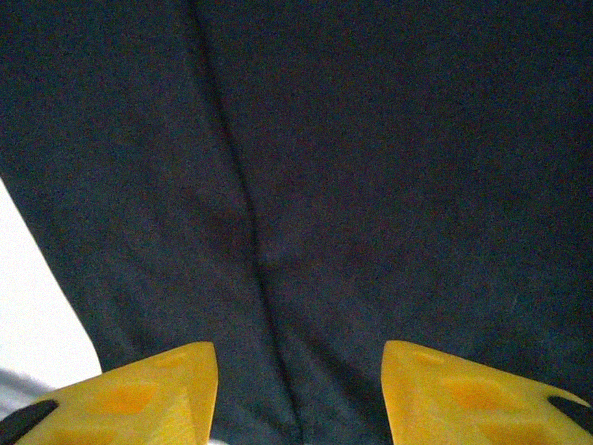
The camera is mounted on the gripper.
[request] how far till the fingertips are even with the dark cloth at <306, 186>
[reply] It's 2.1 inches.
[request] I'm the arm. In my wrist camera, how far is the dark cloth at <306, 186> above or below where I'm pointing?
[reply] You need 1.1 inches up.
